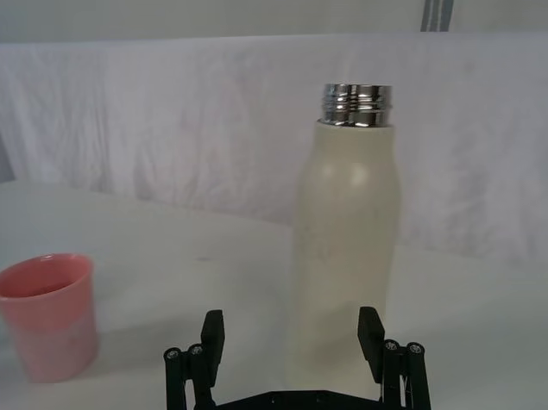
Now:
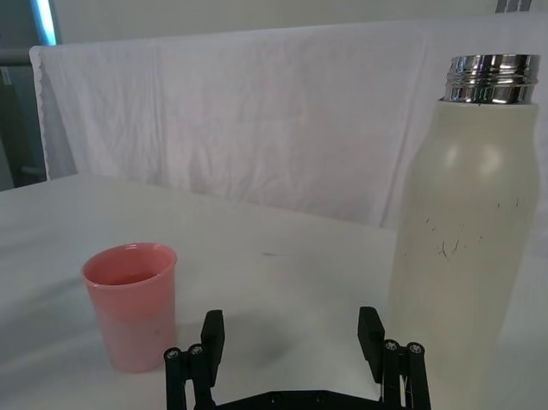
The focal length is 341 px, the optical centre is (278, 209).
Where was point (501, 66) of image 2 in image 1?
[360, 95]
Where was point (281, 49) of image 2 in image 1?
[220, 58]
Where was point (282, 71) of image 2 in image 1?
[222, 79]
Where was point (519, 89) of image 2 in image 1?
[375, 114]
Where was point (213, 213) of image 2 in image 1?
[155, 219]
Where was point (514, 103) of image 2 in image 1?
[372, 126]
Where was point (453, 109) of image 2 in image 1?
[325, 131]
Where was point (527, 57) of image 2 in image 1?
[379, 88]
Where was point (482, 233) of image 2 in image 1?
[352, 239]
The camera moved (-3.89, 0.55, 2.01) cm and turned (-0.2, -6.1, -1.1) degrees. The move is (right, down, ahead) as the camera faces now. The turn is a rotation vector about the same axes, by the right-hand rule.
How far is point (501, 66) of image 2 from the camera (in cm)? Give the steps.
Same point in image 1: (360, 95)
Lens distortion: small
Without the rotation = (360, 95) rotated by (0.2, 6.1, 1.1) degrees = (402, 92)
Disparity in x = 402 - 501 = -99 px
Pixels from centre = 402 - 278 = 124 px
Depth = (focal length * move right - pixels from centre * move ahead) / disparity = (341 * (-3.89) - 124 * 2.01) / (-99) = (-1326.49 - 249.24) / (-99) = -1575.73 / (-99) = 15.9 cm
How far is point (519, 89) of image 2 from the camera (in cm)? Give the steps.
Same point in image 1: (375, 114)
Lens distortion: small
Without the rotation = (375, 114) rotated by (0.2, 6.1, 1.1) degrees = (418, 111)
Disparity in x = 418 - 519 = -101 px
Pixels from centre = 418 - 278 = 140 px
Depth = (focal length * move right - pixels from centre * move ahead) / disparity = (341 * (-3.89) - 140 * 2.01) / (-101) = (-1326.49 - 281.4) / (-101) = -1607.89 / (-101) = 15.9 cm
